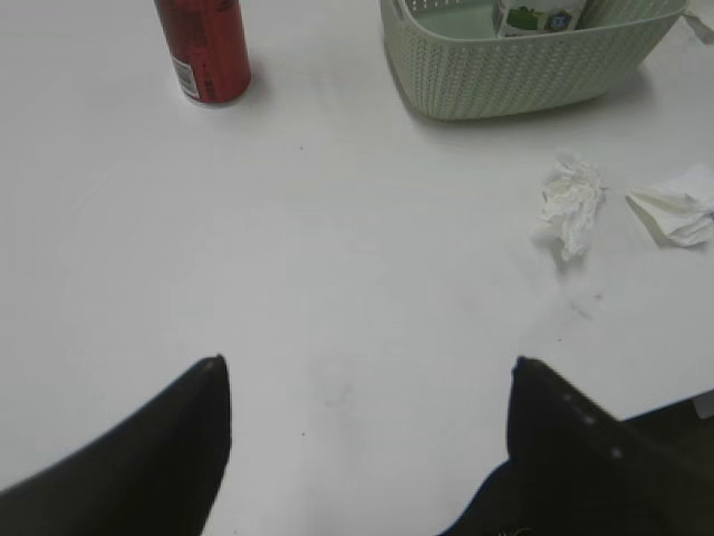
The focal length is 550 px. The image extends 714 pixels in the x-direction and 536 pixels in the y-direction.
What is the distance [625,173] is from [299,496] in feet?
1.057

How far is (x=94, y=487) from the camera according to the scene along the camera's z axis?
0.232ft

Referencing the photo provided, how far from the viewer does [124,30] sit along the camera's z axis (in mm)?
454

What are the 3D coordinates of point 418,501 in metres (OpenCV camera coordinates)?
(0.034, 0.137, 0.301)

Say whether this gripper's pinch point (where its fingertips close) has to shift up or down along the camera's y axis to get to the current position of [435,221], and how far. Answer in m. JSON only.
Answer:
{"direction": "up", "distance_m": 0.052}

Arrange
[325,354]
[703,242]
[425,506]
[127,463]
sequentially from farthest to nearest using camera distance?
[703,242]
[325,354]
[425,506]
[127,463]

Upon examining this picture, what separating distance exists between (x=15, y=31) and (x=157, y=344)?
303 millimetres

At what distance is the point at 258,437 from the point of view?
1.020 ft

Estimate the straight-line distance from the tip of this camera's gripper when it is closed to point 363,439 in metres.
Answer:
0.209

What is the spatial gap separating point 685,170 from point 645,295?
119 millimetres

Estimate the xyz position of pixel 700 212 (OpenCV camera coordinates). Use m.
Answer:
(0.242, -0.026, 0.391)

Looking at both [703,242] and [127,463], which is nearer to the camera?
[127,463]

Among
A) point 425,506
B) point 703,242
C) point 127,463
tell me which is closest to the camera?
point 127,463

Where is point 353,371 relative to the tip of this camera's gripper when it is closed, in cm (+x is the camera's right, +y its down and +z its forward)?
(-0.5, 4.2, 21.2)

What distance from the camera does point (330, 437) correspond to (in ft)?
1.030

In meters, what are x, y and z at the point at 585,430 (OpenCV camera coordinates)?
(0.036, 0.028, 0.087)

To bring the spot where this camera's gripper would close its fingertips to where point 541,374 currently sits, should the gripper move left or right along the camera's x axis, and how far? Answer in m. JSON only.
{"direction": "right", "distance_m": 0.033}

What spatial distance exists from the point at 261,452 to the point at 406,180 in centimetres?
20.9

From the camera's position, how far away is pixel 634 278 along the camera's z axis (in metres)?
0.375

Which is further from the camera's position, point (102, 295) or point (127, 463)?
point (102, 295)

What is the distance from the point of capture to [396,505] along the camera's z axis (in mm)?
300

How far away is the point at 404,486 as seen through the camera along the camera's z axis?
11.98 inches

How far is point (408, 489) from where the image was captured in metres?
0.304

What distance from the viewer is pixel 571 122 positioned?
43.6cm

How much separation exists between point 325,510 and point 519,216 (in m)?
0.232

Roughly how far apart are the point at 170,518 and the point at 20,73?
17.52 inches

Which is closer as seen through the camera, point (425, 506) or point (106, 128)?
point (425, 506)
